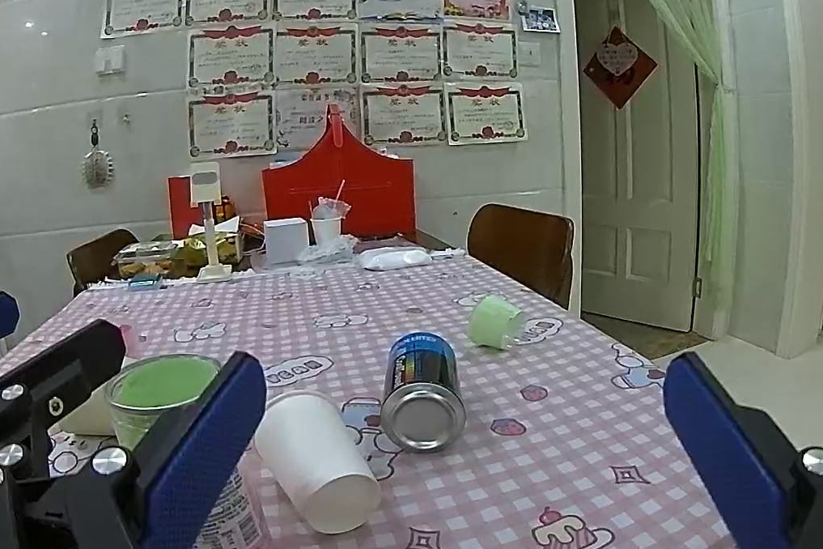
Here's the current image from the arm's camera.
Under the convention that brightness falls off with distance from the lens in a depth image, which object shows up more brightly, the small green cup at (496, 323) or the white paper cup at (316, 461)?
the white paper cup

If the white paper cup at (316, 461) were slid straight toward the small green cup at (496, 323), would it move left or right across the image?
right

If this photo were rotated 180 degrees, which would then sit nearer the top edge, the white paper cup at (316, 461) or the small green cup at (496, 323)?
the white paper cup

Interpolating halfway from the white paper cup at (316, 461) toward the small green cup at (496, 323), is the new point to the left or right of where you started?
right

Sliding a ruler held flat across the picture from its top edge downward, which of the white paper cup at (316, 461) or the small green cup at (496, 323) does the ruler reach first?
the small green cup

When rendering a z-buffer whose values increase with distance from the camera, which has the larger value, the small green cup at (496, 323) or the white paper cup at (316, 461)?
the small green cup

